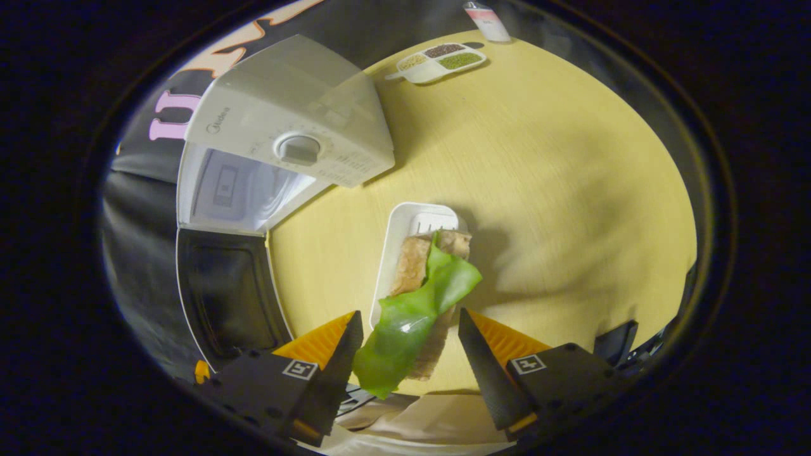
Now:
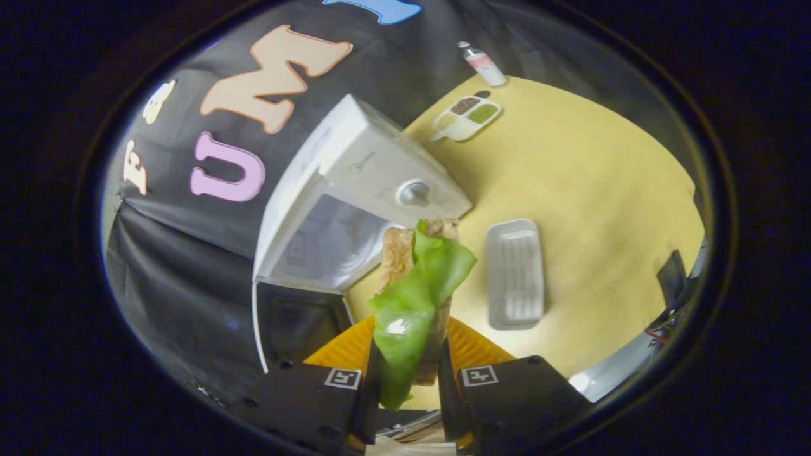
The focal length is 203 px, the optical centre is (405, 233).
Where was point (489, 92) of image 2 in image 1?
[482, 45]
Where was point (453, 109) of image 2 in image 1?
[428, 52]
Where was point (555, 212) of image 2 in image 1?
[500, 202]
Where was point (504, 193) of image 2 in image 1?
[441, 157]
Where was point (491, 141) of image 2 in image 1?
[456, 91]
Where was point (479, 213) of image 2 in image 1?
[405, 174]
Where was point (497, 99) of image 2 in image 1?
[488, 52]
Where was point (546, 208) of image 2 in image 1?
[489, 192]
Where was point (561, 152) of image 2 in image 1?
[545, 128]
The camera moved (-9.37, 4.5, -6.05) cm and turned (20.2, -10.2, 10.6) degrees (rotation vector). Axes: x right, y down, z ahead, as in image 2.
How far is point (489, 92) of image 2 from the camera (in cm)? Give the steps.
In image 1: (482, 45)
Lens distortion: too large to triangulate
Depth ≈ 38.1 cm
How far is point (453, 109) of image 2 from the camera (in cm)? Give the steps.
In image 1: (428, 52)
Lens distortion: too large to triangulate
Depth ≈ 43.5 cm
